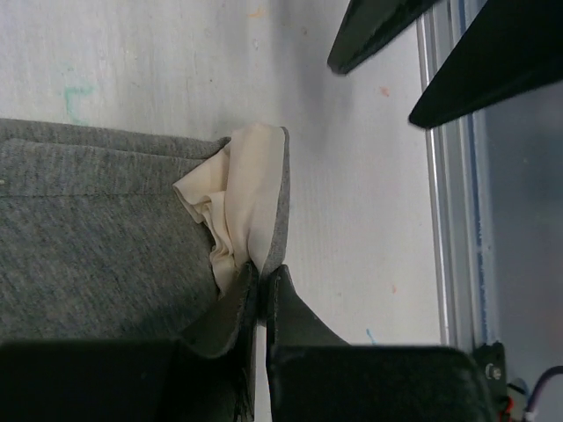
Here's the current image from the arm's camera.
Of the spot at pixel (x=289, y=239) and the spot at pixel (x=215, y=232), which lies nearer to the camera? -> the spot at pixel (x=215, y=232)
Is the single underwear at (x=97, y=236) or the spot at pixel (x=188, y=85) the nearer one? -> the single underwear at (x=97, y=236)
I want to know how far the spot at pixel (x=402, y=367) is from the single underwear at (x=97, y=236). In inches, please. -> 4.4 in
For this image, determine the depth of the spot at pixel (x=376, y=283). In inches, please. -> 8.5 in
